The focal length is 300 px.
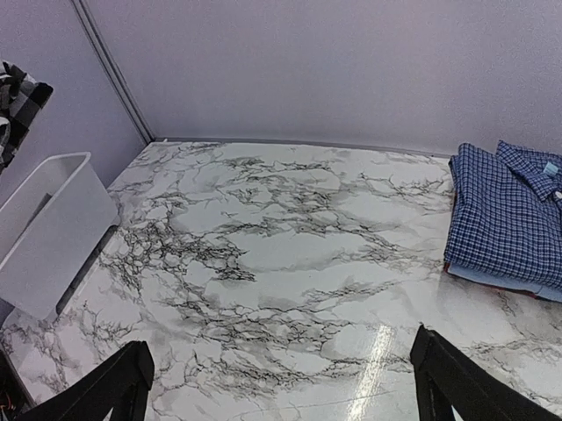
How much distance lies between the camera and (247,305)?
0.399 metres

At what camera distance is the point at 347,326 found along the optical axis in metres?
0.341

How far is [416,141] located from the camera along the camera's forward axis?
1.735 ft

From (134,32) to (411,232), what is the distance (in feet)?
2.459

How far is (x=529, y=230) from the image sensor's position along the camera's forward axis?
0.256 m

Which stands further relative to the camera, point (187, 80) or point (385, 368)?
point (187, 80)

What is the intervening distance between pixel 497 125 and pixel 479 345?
1.217 ft

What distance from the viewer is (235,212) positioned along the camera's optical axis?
0.536 meters

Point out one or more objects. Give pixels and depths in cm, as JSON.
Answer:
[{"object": "folded blue fine-checked collared shirt", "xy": [500, 210], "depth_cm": 28.4}]

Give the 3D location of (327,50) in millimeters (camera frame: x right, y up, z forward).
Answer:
(95, 276, 476)

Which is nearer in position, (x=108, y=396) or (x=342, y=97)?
(x=108, y=396)

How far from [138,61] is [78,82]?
0.604ft

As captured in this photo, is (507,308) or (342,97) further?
(342,97)

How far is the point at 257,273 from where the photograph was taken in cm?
43.2

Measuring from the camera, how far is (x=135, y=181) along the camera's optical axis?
2.369 feet

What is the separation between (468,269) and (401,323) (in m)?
0.101

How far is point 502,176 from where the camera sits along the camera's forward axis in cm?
30.7

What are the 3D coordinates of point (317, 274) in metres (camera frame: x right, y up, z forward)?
(0.060, -0.090, 0.405)
